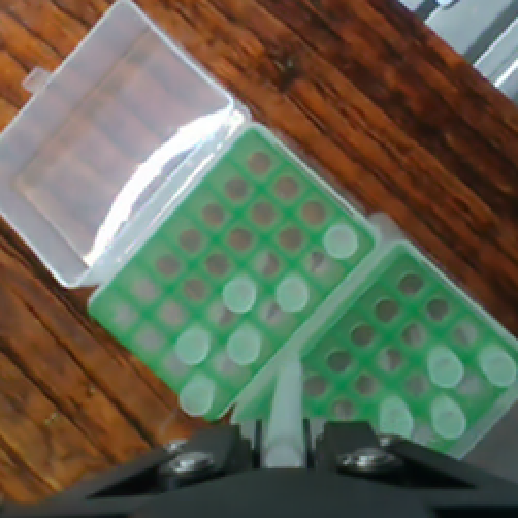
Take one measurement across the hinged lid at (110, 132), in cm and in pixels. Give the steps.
Real size ≈ 13.0 cm
Endpoints: (18, 230), (185, 53)
Size in the image = √((185 - 18)² + (230 - 53)²) = 243 px
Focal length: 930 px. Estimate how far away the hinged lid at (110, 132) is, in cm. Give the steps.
Distance = focal length × real size / size in the image = 930 × 13.0 / 243 = 49.8 cm
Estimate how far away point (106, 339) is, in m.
0.577
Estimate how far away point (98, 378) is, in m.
0.580
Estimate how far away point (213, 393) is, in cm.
43.2
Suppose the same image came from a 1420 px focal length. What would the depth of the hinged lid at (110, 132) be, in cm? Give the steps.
Distance = focal length × real size / size in the image = 1420 × 13.0 / 243 = 76.0 cm
